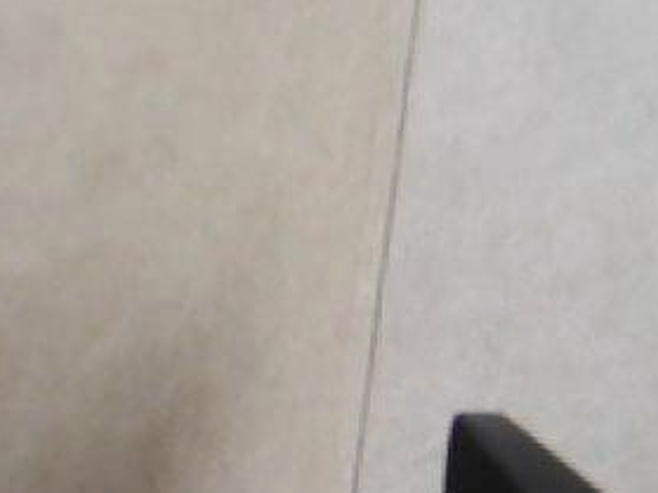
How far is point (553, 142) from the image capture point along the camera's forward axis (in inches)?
7.80

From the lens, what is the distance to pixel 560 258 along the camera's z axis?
8.40 inches

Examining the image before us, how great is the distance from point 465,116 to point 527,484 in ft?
0.297

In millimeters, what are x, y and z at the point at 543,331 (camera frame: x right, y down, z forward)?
(38, 15, 220)

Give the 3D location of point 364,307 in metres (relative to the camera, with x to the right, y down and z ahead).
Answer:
(0.005, 0.010, 0.188)

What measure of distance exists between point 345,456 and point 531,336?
0.141ft

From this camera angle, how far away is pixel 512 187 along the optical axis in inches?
7.79

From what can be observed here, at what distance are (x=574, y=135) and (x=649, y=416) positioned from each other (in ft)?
0.259

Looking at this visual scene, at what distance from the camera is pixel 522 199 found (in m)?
0.200

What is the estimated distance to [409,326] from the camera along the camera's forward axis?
19.8 centimetres

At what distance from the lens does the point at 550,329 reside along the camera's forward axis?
22.1 cm

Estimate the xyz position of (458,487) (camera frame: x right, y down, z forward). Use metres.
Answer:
(0.012, 0.023, 0.116)

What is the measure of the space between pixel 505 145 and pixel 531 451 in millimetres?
89

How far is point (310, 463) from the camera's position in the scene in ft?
0.608

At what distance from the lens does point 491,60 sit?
18.2cm

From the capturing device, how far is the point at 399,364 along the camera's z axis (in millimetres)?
201
